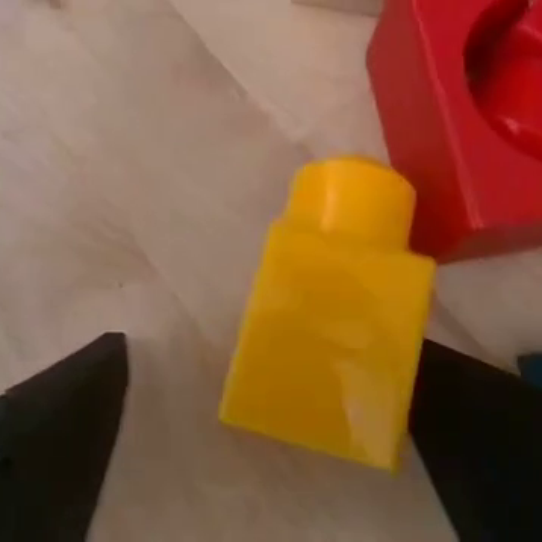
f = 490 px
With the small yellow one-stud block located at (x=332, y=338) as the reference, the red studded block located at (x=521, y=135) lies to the right in the picture.
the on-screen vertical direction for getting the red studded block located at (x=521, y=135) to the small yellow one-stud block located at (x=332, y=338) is down
